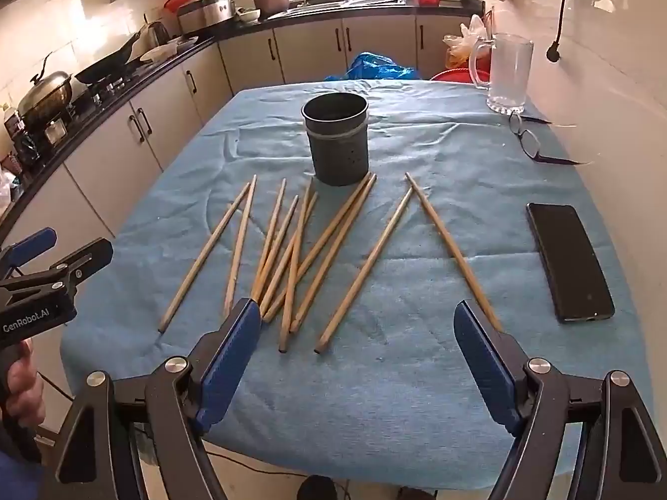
Please work out how wide the dark grey round holder located at [342, 131] is. Give it in centimetres.
around 7.1 cm

Say which is more distant from the camera: the blue cloth located at [389, 406] or the dark grey round holder located at [342, 131].
the dark grey round holder

